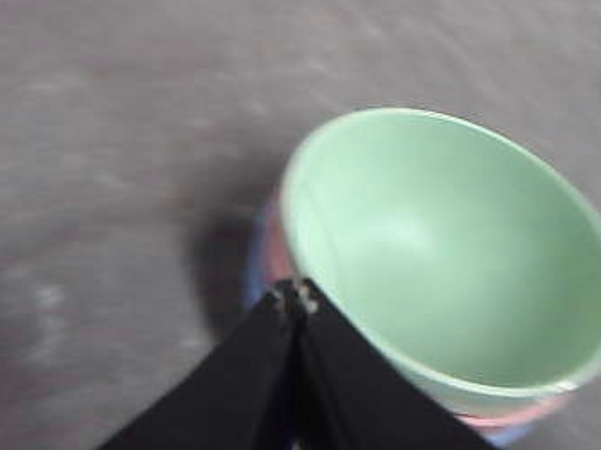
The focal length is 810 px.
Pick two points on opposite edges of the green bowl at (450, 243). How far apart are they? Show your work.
Real span ~ 14.9 cm
Edges: (328, 124), (589, 377)
Span in pixels = sqrt((589 - 328)**2 + (377 - 124)**2) = 363 px
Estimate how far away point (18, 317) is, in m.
0.38
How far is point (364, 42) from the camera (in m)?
0.61
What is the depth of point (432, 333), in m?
0.41
